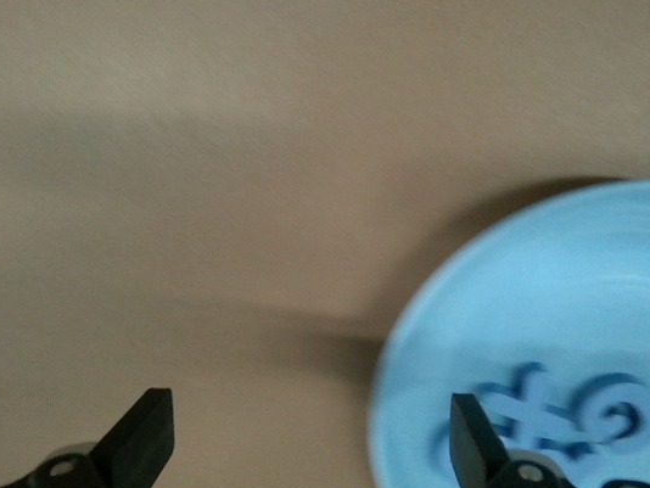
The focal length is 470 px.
How far off is point <438, 293> from whoever took this picture? Reply in plain English. -> Approximately 18.0 cm.
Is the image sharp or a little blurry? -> A little blurry
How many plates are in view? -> One
For this photo, is point <119, 49> or point <559, 6> closer to the camera? Reply in plain English. -> Point <559, 6> is closer to the camera.
Let me know the depth of the blue plate at <632, 292>. Reply in plain English. -> It's roughly 18.2 cm from the lens.
What is the distance between the camera and point <410, 398>? Reply in plain English. -> It's about 20.0 cm away.
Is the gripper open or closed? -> The gripper is open.
